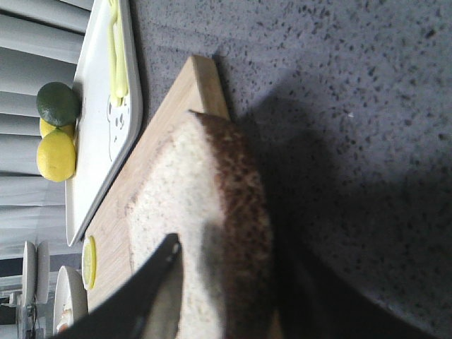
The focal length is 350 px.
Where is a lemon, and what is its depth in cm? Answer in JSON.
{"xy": [55, 155], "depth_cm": 57.2}
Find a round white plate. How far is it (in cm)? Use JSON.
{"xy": [29, 265], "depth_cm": 116.6}
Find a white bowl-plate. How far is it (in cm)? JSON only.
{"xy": [69, 292], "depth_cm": 44.6}
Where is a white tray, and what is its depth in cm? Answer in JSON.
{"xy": [107, 131], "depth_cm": 42.6}
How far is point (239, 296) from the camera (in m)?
0.09
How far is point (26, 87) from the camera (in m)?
0.67
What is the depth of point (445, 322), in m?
0.10
